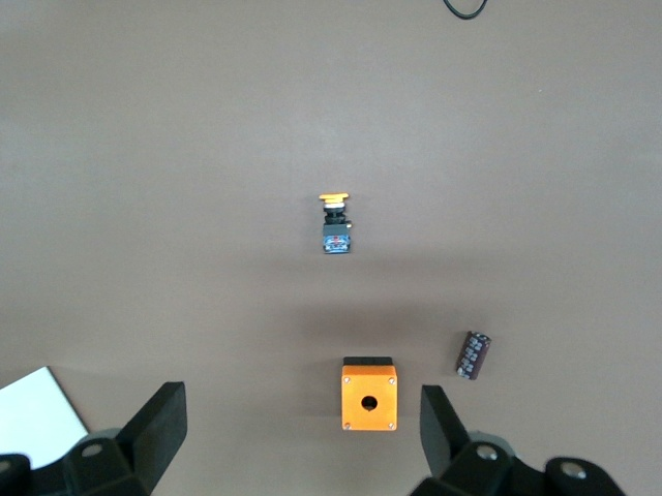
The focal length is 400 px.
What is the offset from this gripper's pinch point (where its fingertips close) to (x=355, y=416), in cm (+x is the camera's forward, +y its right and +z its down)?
(36.6, 4.0, 16.3)

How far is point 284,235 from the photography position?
564 millimetres

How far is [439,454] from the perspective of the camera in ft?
0.409

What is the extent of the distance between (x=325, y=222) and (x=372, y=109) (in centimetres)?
16.5

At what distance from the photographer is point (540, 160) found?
0.532 metres

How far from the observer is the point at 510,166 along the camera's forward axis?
53.5 centimetres

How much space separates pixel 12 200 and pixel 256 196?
1.180ft

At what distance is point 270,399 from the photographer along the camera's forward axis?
1.966 ft

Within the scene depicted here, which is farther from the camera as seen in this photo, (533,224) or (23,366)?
(23,366)

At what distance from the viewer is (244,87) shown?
1.765 ft

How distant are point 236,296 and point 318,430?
238mm

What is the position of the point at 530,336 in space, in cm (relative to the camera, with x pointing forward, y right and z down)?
(56.5, 27.9, 12.3)

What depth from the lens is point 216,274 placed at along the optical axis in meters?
0.576

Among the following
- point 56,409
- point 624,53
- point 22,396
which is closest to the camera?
point 624,53

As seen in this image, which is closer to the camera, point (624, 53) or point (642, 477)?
point (624, 53)

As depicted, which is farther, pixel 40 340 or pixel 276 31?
pixel 40 340

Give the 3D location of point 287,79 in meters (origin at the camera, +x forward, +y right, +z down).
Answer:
(0.534, -0.062, -0.228)

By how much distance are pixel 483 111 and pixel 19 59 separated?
0.638m

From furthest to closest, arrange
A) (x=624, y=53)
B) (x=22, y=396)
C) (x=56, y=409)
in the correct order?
1. (x=56, y=409)
2. (x=22, y=396)
3. (x=624, y=53)

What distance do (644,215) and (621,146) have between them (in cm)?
10.0

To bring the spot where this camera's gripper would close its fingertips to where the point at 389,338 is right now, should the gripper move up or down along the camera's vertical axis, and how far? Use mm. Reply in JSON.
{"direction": "down", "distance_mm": 68}

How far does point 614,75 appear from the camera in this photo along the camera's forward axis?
51.2cm

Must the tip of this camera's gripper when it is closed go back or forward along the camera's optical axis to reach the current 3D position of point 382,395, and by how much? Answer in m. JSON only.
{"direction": "forward", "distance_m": 0.360}

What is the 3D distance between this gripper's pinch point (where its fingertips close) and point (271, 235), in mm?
416

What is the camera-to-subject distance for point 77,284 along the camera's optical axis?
590mm

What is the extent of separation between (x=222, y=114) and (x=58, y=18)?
10.11 inches

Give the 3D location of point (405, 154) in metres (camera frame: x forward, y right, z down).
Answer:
(0.540, 0.098, -0.128)
